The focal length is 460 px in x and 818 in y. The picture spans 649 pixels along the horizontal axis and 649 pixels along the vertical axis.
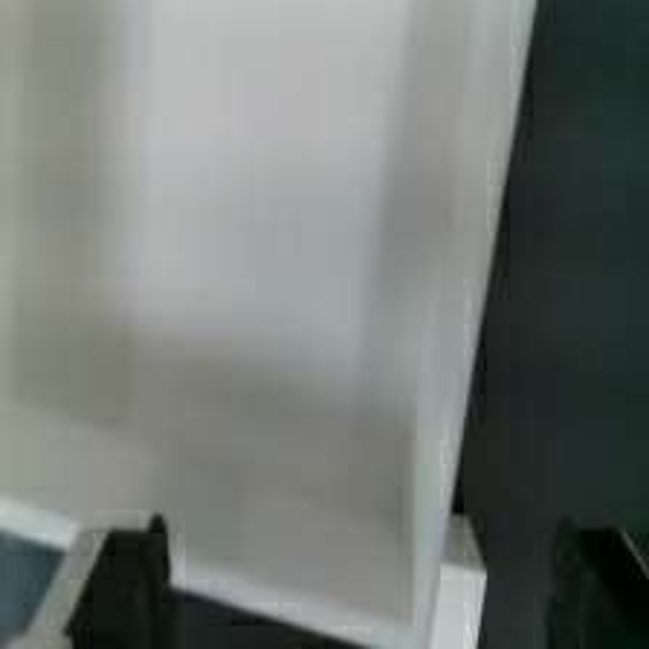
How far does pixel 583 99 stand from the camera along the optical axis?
204 millimetres

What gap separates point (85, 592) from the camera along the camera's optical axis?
0.240 ft

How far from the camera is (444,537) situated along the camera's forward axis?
0.222m

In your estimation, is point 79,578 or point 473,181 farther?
point 473,181

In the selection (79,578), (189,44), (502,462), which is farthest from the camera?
(502,462)

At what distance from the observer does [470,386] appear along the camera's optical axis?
22.2 centimetres

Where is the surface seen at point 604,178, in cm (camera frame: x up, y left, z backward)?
(3.6, -12.5, -20.9)

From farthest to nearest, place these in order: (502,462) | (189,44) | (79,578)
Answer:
(502,462)
(189,44)
(79,578)

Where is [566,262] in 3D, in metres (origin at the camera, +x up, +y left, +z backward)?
(0.015, -0.111, -0.215)

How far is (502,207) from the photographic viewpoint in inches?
8.23

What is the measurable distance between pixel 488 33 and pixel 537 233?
0.057 meters

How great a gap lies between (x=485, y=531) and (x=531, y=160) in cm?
10.5

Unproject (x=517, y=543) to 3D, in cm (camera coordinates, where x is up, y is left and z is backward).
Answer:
(-6.5, -9.6, -23.5)

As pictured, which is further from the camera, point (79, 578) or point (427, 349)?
point (427, 349)

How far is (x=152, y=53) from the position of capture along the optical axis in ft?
0.650

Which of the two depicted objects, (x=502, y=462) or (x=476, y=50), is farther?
(x=502, y=462)

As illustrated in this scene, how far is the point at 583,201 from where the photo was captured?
211 mm

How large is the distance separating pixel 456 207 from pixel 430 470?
7.3 cm

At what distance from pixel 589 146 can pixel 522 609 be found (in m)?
0.135

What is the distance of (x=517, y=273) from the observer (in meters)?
0.215

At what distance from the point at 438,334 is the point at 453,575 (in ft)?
0.204

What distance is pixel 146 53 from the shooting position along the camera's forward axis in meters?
0.198

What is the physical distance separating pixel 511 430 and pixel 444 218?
2.78 inches
